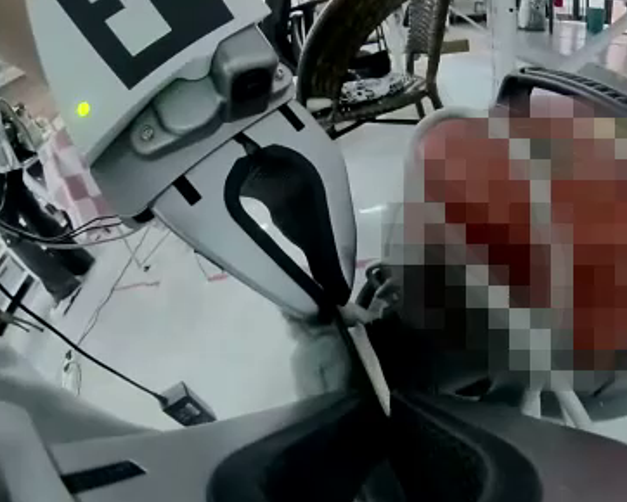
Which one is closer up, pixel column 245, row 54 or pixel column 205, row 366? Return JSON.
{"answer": "pixel column 245, row 54"}
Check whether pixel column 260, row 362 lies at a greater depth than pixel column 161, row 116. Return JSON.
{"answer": true}
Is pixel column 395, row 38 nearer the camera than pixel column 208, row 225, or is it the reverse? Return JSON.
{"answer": "pixel column 208, row 225"}
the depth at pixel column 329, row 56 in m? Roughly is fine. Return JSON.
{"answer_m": 0.34}
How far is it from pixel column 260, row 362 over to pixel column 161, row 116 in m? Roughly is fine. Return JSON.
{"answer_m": 0.63}
